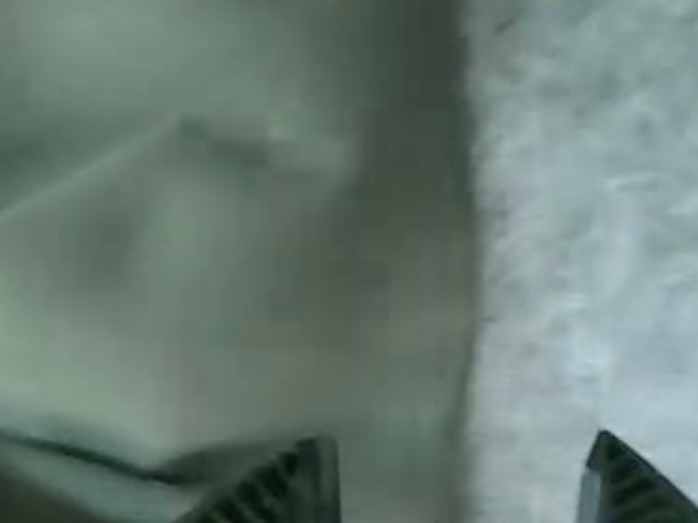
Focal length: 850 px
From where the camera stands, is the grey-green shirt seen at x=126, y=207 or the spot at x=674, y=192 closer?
the grey-green shirt seen at x=126, y=207
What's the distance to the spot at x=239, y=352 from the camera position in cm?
13.7cm
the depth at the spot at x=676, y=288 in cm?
18.6cm
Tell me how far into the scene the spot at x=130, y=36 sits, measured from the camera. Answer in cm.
13.0cm
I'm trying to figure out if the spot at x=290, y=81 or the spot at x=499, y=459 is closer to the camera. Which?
the spot at x=290, y=81
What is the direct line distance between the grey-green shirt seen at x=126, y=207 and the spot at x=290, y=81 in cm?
3.1cm
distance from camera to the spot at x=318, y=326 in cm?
14.1cm
